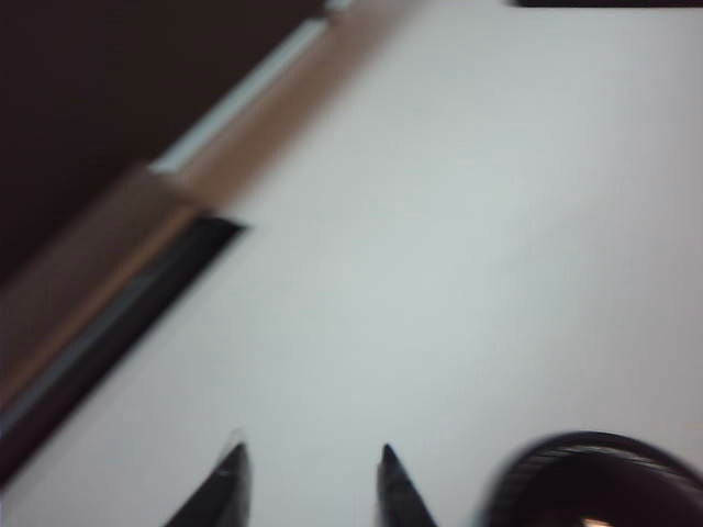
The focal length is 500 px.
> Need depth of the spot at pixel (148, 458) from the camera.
~347mm
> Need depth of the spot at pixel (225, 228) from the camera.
~465mm
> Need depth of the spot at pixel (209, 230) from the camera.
~471mm
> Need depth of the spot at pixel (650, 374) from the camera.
~291mm
